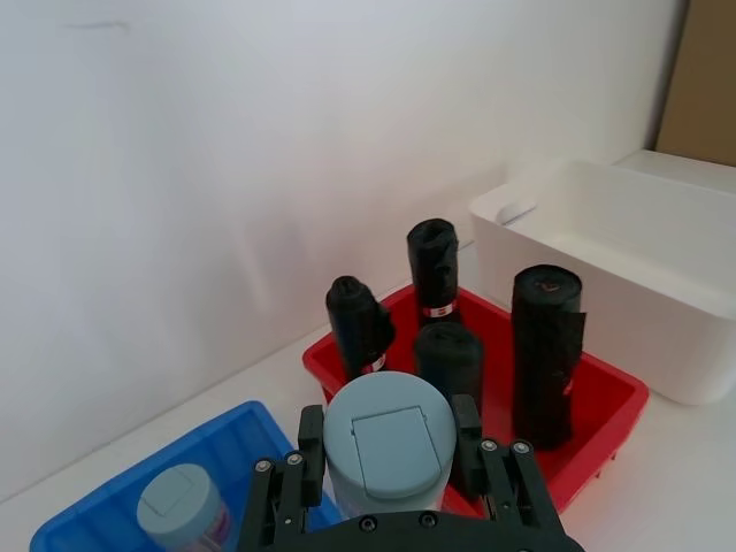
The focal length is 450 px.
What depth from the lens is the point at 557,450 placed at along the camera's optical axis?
373 millimetres

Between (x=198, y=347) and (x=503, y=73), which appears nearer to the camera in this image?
(x=198, y=347)

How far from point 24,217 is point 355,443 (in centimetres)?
32.0

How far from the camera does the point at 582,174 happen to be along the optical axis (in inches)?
22.65

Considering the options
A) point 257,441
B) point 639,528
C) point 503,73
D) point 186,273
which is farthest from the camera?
point 503,73

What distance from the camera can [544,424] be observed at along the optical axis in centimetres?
35.5

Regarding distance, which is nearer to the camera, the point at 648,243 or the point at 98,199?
the point at 98,199

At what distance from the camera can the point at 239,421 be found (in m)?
0.375

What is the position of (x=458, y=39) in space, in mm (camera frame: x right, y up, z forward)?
(100, 261, 512)

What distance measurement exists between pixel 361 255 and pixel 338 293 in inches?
8.18

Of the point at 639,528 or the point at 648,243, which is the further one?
the point at 648,243

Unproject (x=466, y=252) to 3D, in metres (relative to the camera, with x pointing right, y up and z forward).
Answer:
(0.136, 0.024, 0.643)

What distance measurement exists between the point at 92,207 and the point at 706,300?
0.612m

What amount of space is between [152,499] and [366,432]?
220mm

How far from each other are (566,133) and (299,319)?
499 mm

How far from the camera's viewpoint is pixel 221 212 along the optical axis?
0.422 m

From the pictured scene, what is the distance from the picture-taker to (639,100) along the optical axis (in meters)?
0.782

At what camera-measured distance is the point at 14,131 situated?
12.33 inches

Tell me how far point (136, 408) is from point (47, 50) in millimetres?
315

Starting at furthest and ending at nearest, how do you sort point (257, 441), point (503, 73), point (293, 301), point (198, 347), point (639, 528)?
1. point (503, 73)
2. point (293, 301)
3. point (198, 347)
4. point (257, 441)
5. point (639, 528)

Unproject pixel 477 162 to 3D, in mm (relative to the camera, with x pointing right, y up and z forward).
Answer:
(144, 143, 605)

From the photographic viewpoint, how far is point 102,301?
1.267ft

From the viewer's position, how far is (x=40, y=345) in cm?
36.8
